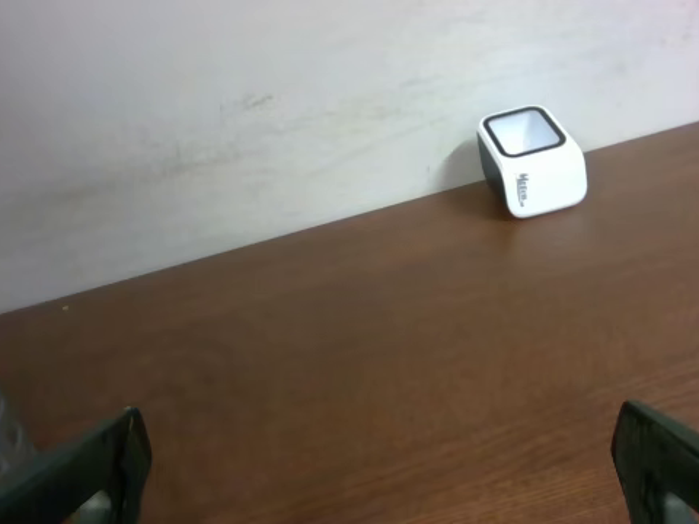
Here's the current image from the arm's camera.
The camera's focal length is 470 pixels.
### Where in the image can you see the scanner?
(x=533, y=165)

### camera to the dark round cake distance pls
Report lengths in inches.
Not found.

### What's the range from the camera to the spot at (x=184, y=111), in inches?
22.3 in.

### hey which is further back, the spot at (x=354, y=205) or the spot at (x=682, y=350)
The spot at (x=354, y=205).

